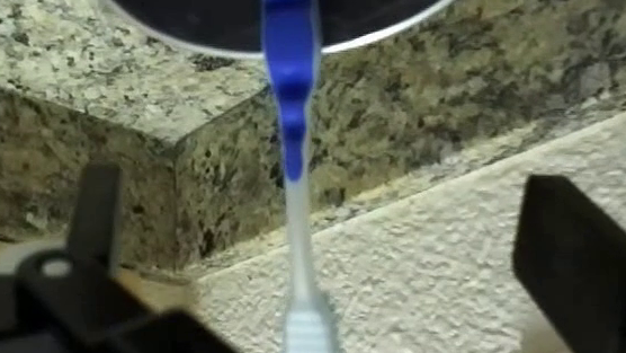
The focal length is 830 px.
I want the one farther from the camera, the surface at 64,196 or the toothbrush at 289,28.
the surface at 64,196

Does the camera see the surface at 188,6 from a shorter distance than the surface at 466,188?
yes

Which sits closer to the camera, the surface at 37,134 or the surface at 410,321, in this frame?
the surface at 410,321

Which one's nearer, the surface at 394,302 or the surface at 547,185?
the surface at 547,185

